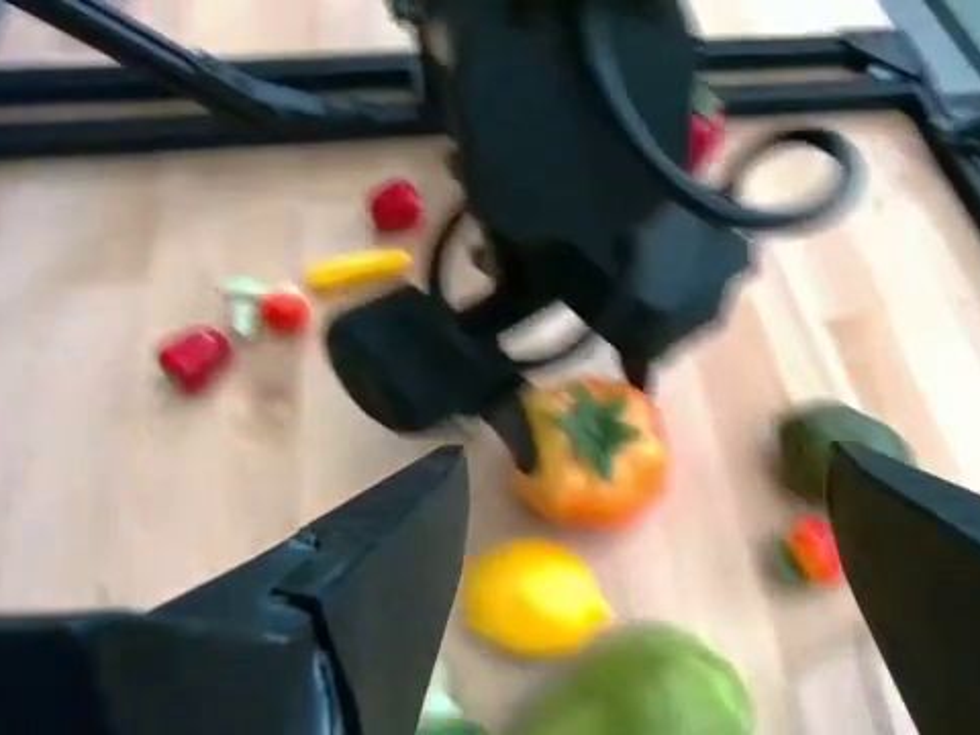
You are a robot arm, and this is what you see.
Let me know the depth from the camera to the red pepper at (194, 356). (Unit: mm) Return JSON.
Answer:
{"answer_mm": 358}
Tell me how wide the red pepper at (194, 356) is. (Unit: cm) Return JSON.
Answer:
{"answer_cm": 3.4}
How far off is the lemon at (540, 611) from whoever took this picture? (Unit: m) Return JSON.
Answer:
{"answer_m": 0.289}
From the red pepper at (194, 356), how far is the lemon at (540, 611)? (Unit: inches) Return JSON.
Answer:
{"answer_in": 9.2}
